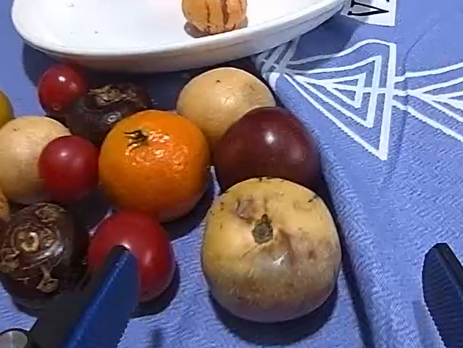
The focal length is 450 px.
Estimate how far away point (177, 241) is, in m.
0.169
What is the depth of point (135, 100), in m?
0.203
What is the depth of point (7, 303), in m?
0.147
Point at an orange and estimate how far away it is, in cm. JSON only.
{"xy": [155, 156], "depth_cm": 15.7}
